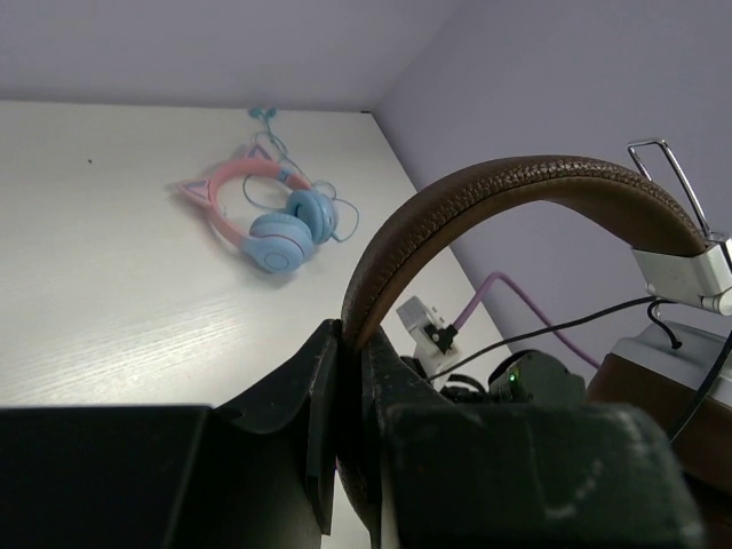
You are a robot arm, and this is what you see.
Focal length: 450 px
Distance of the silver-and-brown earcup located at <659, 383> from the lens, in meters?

0.160 meters

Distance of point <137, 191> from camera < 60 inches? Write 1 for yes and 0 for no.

1

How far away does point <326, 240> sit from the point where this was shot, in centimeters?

66.4 centimeters

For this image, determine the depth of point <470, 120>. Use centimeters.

85.3 centimeters

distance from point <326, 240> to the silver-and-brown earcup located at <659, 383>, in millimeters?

540 millimeters

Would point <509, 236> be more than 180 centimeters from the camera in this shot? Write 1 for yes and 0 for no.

0

